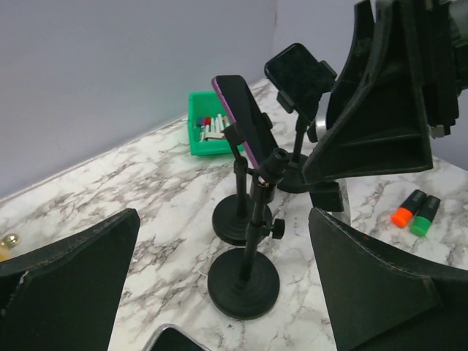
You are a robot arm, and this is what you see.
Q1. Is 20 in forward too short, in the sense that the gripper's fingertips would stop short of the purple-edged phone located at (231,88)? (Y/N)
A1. N

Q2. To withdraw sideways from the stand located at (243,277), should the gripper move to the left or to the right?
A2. left

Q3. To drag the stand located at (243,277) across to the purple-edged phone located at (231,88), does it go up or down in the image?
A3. up

